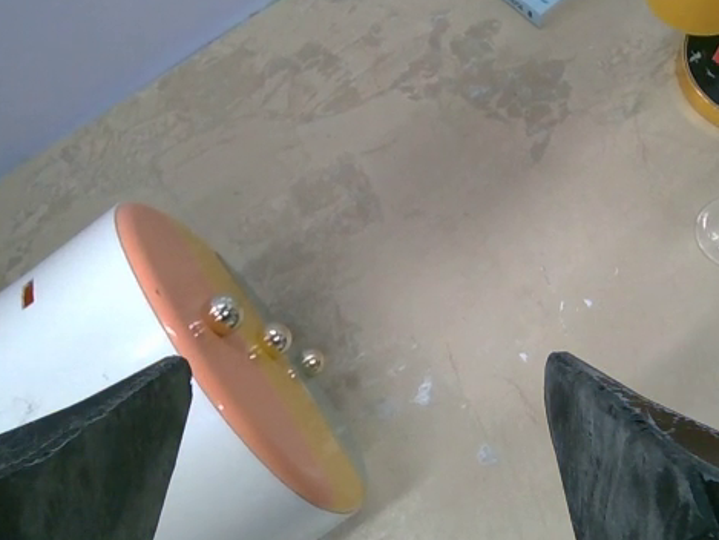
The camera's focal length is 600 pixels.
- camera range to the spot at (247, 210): 58.7 cm
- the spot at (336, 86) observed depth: 61.6 cm
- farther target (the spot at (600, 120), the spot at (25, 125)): The spot at (25, 125)
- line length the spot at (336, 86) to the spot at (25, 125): 33.1 cm
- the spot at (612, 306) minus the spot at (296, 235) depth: -8.3 cm
